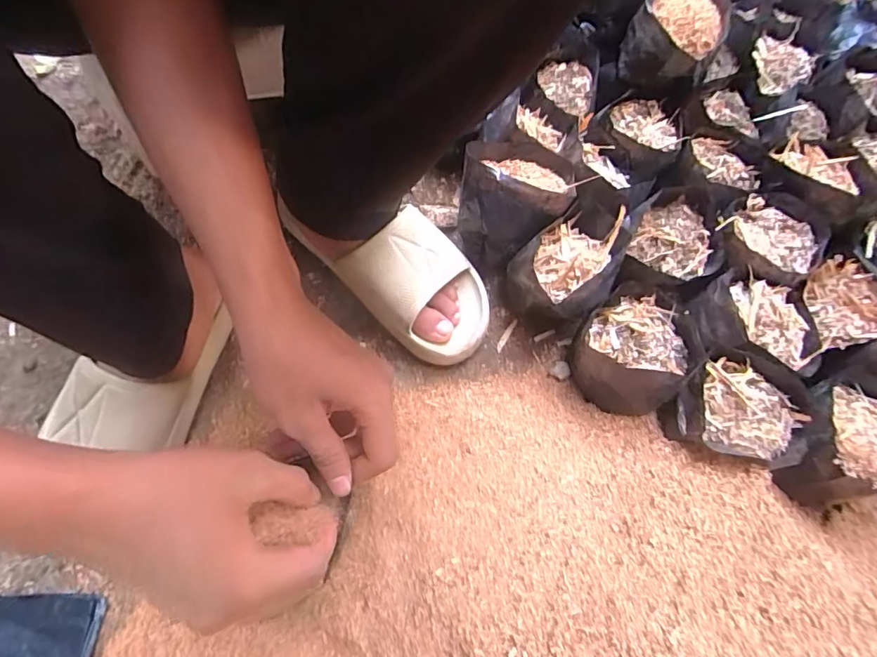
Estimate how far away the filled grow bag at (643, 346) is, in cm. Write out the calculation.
Endpoints: (630, 282), (630, 416)
Actual size ≈ 12.6 cm
Size in the image = 416 - 282 = 134 px
Focal length ≈ 470 px
Distance = focal length * actual size / size in the image = 470 * 12.6 / 134 = 44.2 cm
